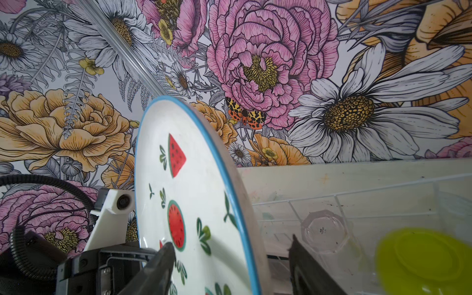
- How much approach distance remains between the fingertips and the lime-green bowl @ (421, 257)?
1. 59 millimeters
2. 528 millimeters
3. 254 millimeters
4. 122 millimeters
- 1.
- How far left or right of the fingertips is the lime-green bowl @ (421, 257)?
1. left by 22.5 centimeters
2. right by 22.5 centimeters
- 2.
